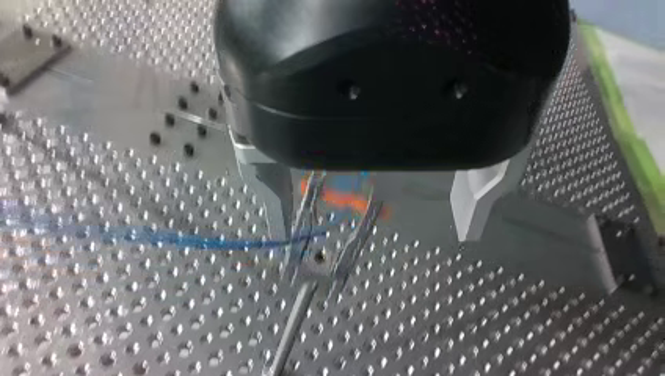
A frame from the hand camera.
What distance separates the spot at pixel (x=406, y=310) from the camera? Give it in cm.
37.1 cm.
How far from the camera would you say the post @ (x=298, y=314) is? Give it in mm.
253 mm.
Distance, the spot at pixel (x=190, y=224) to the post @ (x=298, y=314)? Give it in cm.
15.8 cm.
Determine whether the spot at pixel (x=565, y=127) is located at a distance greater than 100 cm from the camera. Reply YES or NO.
NO.
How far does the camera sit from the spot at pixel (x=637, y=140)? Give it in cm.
68.7 cm.
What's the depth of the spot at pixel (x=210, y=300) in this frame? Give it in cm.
33.8 cm.
